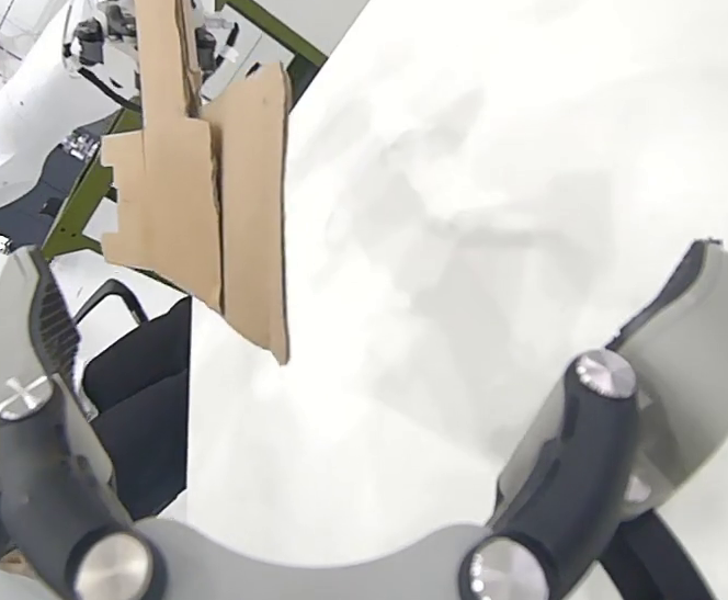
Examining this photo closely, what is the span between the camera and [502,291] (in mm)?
316

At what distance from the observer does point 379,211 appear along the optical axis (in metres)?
0.45

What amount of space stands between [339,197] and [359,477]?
26.5cm

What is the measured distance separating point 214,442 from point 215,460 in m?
0.02

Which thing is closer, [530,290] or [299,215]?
[530,290]

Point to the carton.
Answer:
[202, 189]

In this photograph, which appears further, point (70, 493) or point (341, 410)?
point (341, 410)

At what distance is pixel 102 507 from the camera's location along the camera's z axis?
2.75 inches

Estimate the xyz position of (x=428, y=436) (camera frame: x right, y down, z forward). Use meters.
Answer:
(0.038, 0.077, 0.325)

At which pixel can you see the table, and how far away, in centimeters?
(438,245), 37.6 centimeters

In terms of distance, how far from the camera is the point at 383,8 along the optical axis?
60.2cm

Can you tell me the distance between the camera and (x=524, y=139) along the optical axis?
1.120 feet

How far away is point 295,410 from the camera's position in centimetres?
44.9

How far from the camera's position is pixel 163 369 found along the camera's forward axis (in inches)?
37.59

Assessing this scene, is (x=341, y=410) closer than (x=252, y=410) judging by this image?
Yes

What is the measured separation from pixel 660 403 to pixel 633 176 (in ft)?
0.74

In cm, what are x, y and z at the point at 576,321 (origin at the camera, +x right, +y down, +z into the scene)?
(10.8, 1.0, 27.1)

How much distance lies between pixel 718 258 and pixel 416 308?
0.946 ft

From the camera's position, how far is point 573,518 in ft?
0.23
